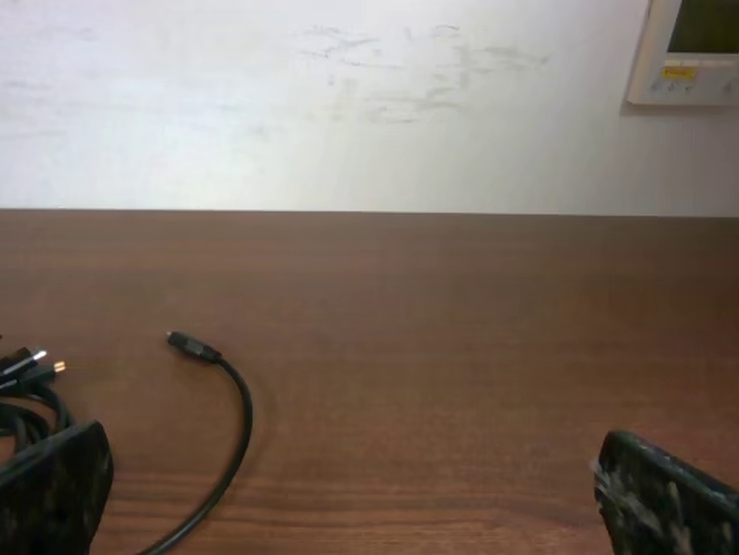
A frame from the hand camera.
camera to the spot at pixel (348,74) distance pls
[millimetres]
546 mm.
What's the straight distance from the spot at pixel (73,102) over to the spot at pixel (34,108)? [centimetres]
4.5 cm.
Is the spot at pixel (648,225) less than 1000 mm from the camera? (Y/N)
Y.
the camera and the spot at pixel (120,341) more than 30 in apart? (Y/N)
N.
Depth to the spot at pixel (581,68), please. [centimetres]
55.4 cm.
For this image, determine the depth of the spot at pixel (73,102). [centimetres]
54.5 cm.
